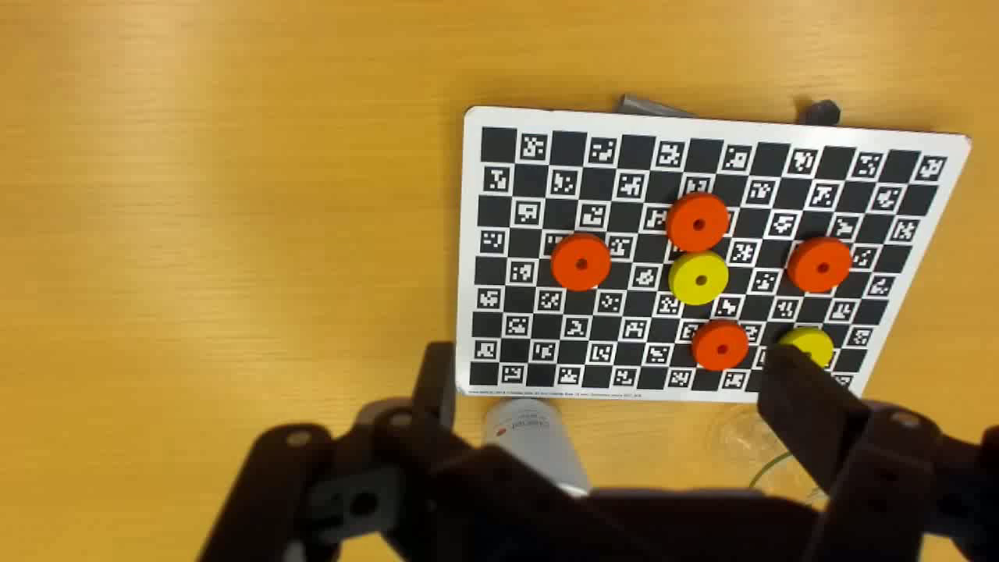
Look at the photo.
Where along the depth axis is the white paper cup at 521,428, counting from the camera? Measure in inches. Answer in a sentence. The white paper cup at 521,428 appears at a camera distance of 15.0 in.
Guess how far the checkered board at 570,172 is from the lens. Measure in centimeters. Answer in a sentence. Measured from the camera, the checkered board at 570,172 is 33.6 cm away.
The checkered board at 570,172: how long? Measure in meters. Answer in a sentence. End to end, the checkered board at 570,172 spans about 0.299 m.
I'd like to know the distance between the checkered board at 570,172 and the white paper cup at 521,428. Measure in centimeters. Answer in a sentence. The straight-line distance between the checkered board at 570,172 and the white paper cup at 521,428 is 17.0 cm.
